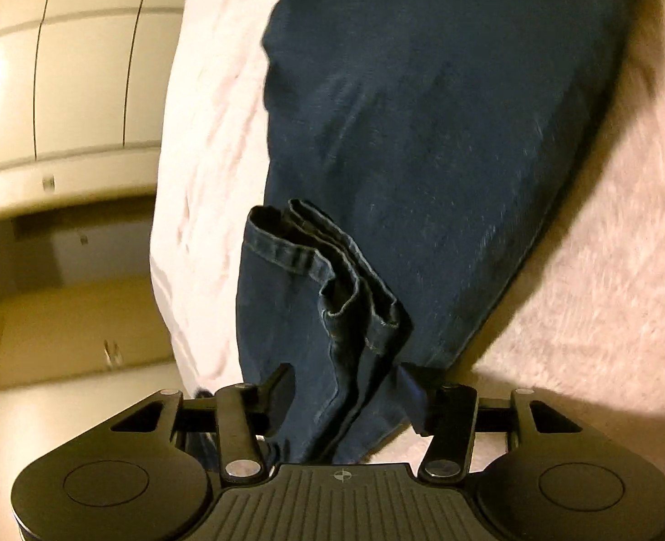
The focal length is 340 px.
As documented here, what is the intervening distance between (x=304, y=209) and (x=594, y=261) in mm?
149

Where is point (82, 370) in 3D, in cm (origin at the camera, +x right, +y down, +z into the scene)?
(-151.1, 57.3, 156.7)

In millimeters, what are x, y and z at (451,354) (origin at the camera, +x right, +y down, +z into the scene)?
(49, 34, 131)

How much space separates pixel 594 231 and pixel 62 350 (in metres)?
2.36

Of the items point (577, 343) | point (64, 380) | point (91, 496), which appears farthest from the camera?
point (64, 380)

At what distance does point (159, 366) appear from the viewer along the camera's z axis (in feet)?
5.92

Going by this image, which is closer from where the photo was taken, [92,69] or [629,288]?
[629,288]

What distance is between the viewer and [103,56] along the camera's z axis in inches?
45.57

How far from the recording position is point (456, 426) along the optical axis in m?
0.07

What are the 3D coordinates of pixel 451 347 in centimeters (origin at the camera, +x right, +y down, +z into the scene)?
(4.8, 3.1, 13.0)

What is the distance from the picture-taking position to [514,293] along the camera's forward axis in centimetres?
12.1

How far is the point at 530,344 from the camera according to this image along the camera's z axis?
0.12 metres

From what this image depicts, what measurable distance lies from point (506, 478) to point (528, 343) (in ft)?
0.28

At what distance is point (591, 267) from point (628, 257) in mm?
16

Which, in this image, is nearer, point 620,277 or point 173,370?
point 620,277

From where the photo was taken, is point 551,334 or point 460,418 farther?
point 551,334

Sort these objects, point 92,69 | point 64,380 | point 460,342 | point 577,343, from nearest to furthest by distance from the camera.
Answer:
1. point 577,343
2. point 460,342
3. point 92,69
4. point 64,380

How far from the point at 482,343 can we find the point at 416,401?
2.30 inches

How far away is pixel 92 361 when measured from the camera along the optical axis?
1626 millimetres

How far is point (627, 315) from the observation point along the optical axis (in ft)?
0.28

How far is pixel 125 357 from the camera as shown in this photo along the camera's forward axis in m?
1.74

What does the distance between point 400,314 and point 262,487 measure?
11.0cm

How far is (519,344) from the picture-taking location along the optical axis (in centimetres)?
12.1
